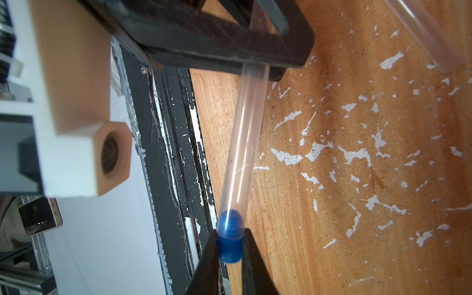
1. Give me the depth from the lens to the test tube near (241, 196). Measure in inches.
3.4 inches.
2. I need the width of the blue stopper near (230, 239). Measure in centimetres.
1.3 centimetres.
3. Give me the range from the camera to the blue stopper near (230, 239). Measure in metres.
0.083 metres.
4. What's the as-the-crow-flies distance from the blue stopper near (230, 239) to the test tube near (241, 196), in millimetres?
20 millimetres.
